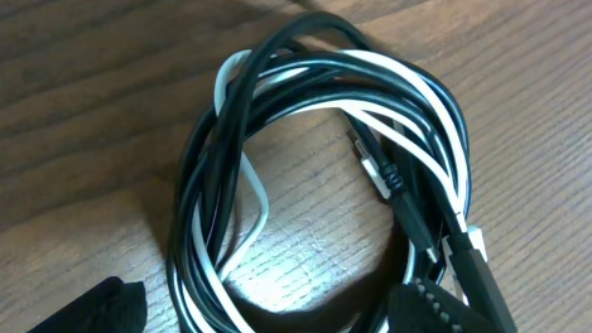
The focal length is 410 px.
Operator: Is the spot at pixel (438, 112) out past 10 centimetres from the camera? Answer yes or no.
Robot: Yes
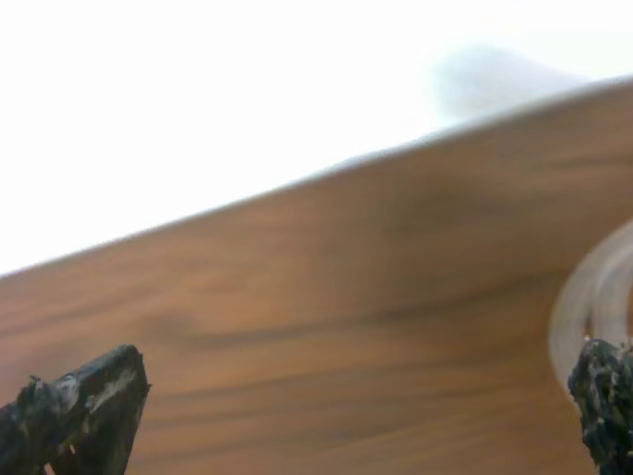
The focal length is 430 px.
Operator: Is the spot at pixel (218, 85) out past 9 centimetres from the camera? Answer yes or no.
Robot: Yes
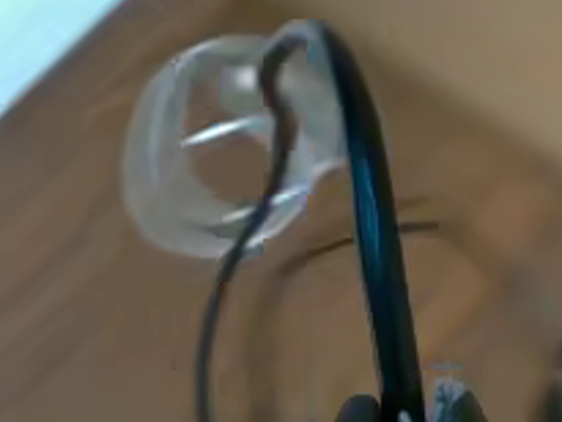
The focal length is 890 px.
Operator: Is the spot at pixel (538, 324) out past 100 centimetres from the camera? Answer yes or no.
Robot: No
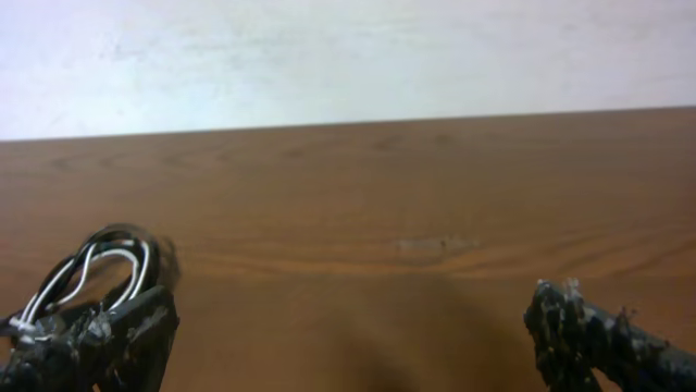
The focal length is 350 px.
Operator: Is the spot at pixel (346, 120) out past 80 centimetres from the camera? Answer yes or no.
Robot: No
